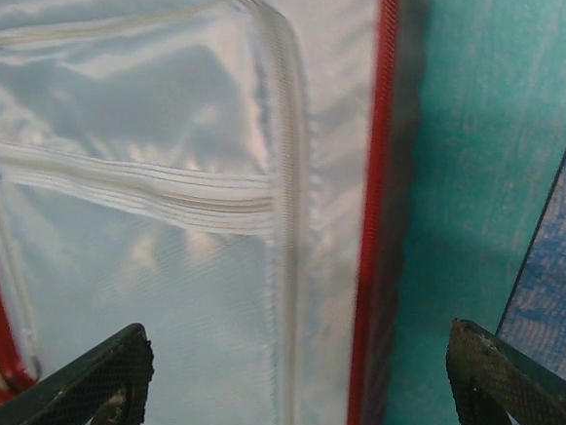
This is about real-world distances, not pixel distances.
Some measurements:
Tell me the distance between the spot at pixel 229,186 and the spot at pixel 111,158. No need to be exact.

Approximately 10 centimetres

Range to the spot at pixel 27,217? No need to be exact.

Approximately 34 centimetres

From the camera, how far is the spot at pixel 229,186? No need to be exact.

Approximately 20 centimetres

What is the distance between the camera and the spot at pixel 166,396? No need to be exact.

Approximately 30 centimetres

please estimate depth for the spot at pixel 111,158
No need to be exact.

Approximately 25 centimetres

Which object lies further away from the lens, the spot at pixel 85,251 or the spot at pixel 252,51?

The spot at pixel 85,251

